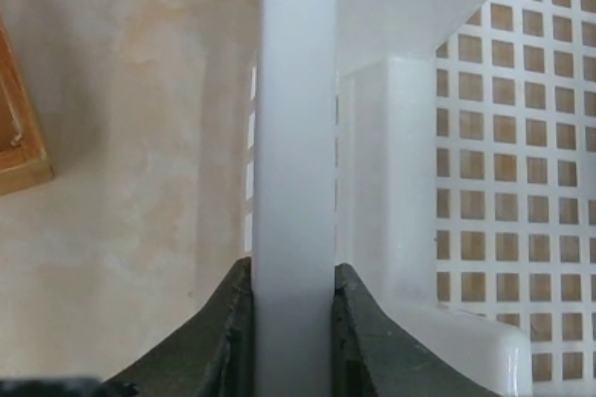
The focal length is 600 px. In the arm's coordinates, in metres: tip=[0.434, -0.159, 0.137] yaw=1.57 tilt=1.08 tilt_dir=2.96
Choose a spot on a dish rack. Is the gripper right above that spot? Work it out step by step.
Dish rack: at (500, 170)
Spot straight below the gripper: (211, 291)
Error right in the image: about 0.140 m
Error up in the image: about 0.061 m
Image right, in the arm's axes = (cos(yaw), sin(yaw)) = (cos(1.57), sin(1.57)) = (0.001, 1.000)
Image up, in the arm's axes = (-sin(yaw), cos(yaw)) = (-1.000, 0.001)
Move = error right * image right + error up * image up = 0.140 * (0.001, 1.000) + 0.061 * (-1.000, 0.001) = (-0.061, 0.140) m
Target = tip + move = (0.434, -0.159) + (-0.061, 0.140) = (0.373, -0.019) m
Distance to move = sqrt((-0.061)^2 + 0.140^2) = 0.153 m
Lined up (within 0.02 m)? 0.153 >= 0.02, so no
